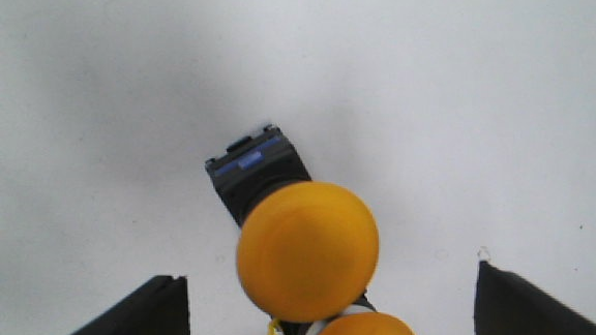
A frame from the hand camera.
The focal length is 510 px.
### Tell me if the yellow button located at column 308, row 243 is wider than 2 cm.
yes

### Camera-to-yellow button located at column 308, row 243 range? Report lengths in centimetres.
12.9

